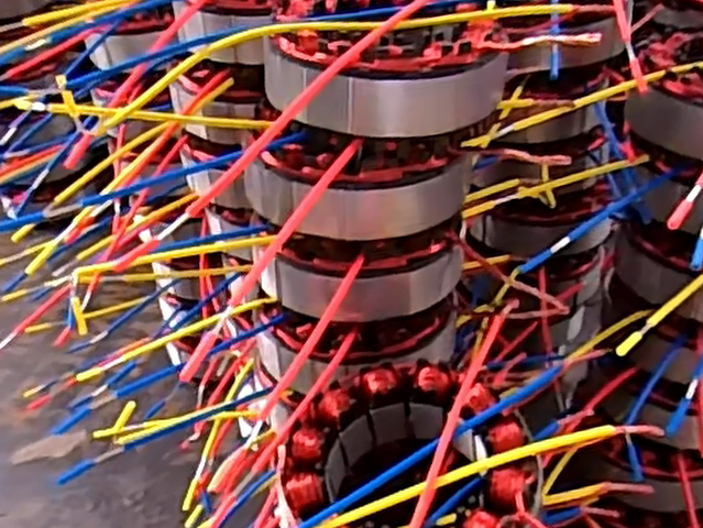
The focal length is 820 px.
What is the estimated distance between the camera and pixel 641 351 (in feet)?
1.310

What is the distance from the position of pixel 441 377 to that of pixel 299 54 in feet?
0.416

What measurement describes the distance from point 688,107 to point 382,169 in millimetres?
127

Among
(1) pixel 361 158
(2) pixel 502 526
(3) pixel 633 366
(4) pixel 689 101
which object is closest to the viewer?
(2) pixel 502 526

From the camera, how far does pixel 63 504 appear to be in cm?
49.6

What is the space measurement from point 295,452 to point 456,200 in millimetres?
110

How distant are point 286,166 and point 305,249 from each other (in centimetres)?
3.5

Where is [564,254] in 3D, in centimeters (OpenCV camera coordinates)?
(12.7, -0.6, 49.6)

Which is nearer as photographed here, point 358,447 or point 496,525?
point 496,525

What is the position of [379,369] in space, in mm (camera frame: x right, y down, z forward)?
(10, 39, 311)

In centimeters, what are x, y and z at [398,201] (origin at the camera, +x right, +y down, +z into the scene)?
(1.8, -2.3, 31.1)

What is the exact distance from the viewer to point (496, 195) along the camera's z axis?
337 mm

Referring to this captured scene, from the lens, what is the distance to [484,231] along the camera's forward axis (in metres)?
0.491

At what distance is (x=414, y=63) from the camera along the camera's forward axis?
27.1 centimetres

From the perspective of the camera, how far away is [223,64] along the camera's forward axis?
0.354m

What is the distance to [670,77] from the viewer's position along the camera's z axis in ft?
1.080

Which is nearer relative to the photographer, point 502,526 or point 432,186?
point 502,526

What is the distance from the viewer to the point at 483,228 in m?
0.491

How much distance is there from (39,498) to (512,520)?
34.6cm

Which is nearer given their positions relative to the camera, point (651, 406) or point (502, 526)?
point (502, 526)

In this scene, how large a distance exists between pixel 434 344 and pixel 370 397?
53 millimetres

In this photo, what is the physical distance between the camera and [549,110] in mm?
316

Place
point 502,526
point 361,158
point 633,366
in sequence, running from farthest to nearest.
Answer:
point 633,366 > point 361,158 > point 502,526
